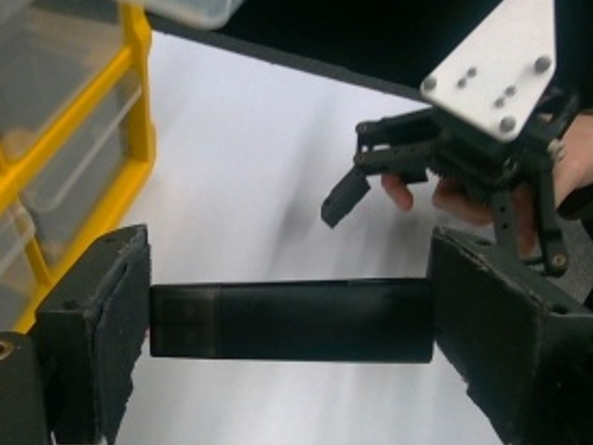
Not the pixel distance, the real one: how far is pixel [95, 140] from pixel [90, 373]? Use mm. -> 221
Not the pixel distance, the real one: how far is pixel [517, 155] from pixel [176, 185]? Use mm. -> 243
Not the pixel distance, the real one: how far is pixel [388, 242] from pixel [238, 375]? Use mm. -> 163
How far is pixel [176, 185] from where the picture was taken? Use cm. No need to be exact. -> 37
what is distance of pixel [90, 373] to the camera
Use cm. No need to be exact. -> 6
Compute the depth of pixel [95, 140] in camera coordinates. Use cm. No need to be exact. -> 26
